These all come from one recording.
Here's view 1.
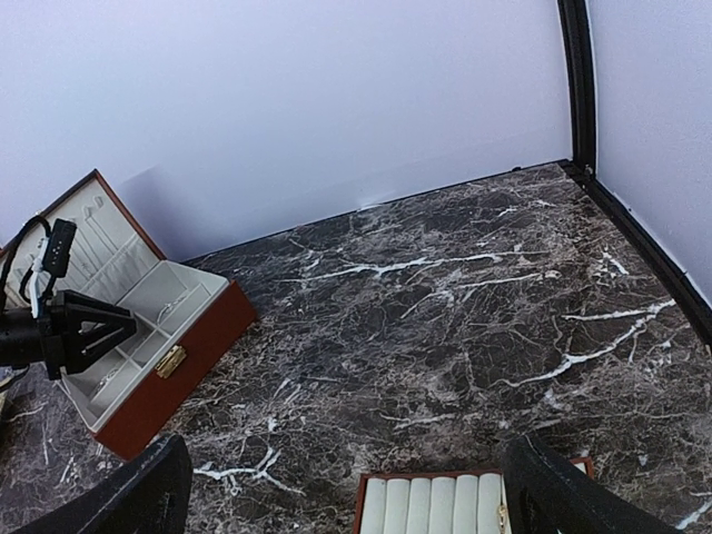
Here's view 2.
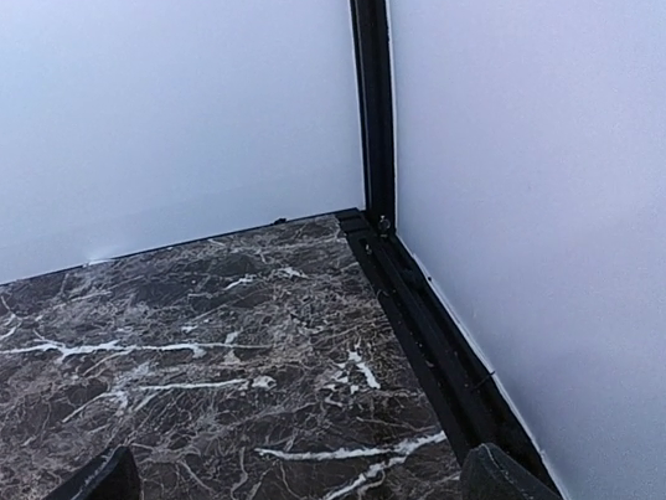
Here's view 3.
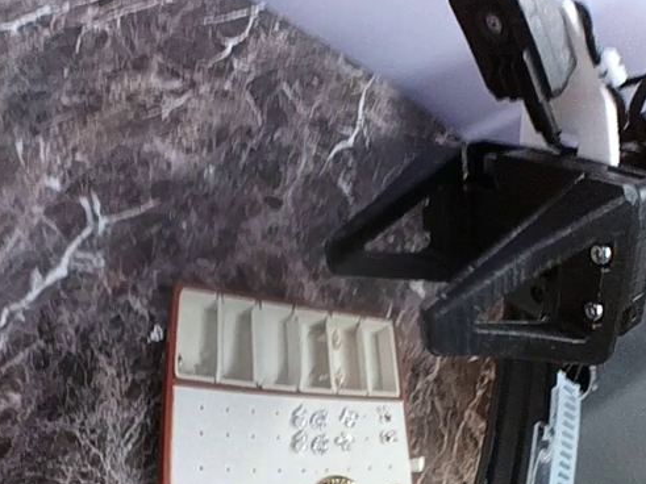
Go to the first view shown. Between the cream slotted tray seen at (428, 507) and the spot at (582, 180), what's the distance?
It comes to 18.7 inches.
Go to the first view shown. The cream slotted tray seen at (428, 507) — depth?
Roughly 8.1 inches.
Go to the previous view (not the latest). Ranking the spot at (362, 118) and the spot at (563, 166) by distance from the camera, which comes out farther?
The more distant is the spot at (362, 118).
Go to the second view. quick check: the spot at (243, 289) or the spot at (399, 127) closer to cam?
The spot at (243, 289) is the nearer one.
